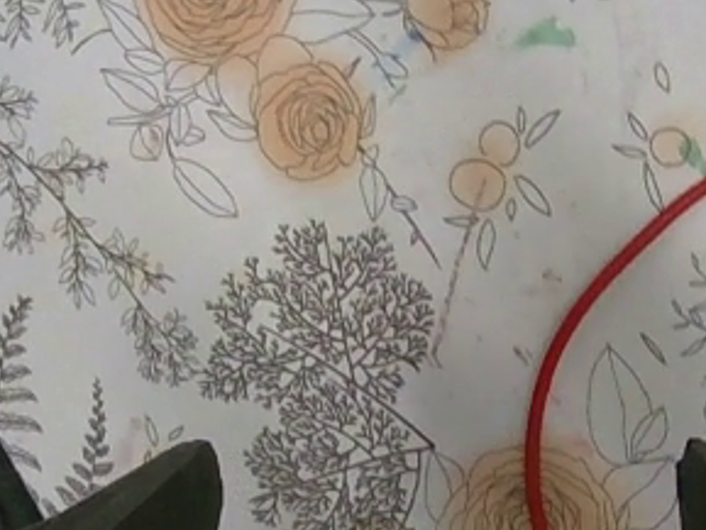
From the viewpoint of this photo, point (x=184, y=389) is 236 millimeters away.
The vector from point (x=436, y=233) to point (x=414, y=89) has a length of 32 millimeters.
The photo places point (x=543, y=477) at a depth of 206 millimeters.
